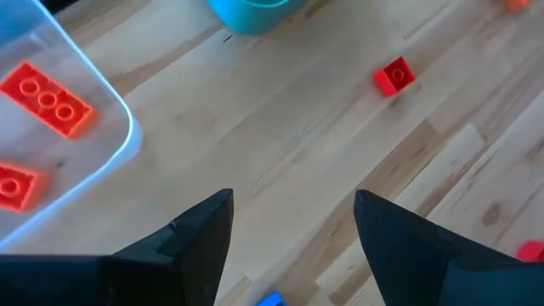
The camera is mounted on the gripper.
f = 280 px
From where the picture was taken, point 446,168 is about thirty-three centimetres away.
From where the picture was taken, point 488,22 is about thirty-six centimetres away.
By my estimate, point 144,145 is twenty-six centimetres from the camera.
For point 74,100 versus point 336,110, the deeper object is point 336,110.
Seen from the camera, point 124,235 lies at a depth of twenty-five centimetres.
Point 422,224 has a depth from the camera of eight centimetres.
